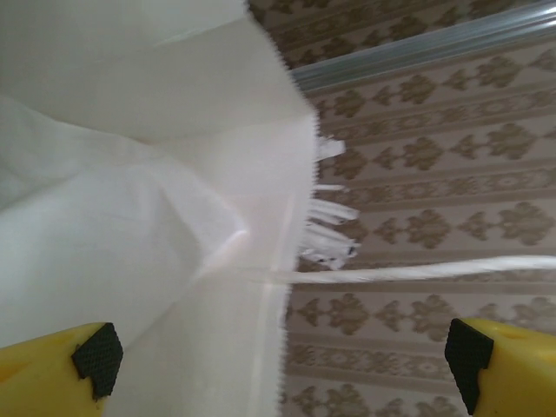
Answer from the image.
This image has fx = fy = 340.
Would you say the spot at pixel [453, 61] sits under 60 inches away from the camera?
yes
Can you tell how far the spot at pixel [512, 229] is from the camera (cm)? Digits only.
51.2
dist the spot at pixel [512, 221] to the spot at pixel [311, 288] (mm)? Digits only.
341
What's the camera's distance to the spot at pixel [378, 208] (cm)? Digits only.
61.3
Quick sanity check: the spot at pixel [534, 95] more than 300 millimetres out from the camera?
yes
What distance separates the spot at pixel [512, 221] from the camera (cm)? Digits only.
51.6
